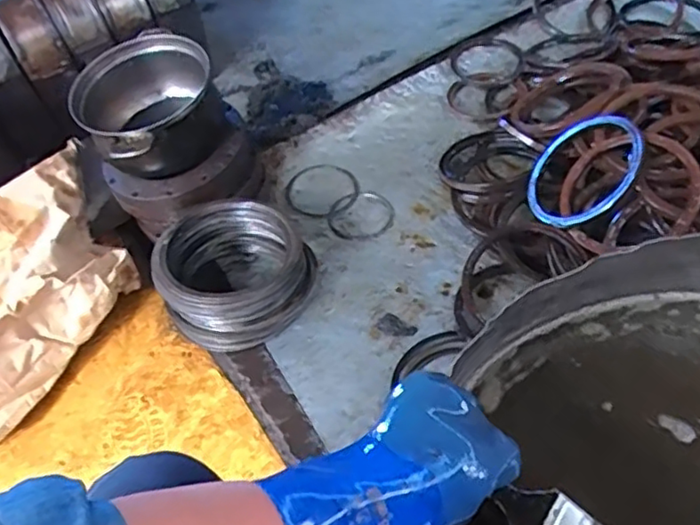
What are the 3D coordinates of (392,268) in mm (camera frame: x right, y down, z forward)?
(75, 10, 1101)

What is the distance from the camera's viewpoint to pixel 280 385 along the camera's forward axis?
0.957 metres

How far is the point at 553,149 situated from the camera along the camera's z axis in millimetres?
1079

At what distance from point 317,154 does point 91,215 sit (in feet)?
1.739

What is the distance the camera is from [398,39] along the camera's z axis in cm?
164.7

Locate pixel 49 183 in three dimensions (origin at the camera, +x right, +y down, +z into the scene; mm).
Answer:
(-582, -152, 1213)

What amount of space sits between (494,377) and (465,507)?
0.632 feet

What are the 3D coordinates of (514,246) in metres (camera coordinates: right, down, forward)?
(0.282, -0.028, 1.079)

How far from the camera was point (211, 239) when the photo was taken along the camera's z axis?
1.092m

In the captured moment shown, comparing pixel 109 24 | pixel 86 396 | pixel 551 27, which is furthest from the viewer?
pixel 109 24

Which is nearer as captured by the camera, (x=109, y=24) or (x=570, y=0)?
(x=570, y=0)

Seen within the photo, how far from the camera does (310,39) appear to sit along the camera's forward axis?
175.1cm

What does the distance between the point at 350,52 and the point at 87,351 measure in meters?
1.008

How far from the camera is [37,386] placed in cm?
102.7

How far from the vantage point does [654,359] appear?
0.614m

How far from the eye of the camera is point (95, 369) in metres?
1.086

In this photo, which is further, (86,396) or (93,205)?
(93,205)

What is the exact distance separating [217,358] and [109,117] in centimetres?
55.1

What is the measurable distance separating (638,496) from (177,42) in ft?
3.461

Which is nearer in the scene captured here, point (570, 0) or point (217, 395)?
point (217, 395)

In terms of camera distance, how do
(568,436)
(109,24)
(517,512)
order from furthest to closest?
(109,24), (568,436), (517,512)

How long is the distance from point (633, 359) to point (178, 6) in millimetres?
1489

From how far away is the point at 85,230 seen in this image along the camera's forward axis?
4.317ft
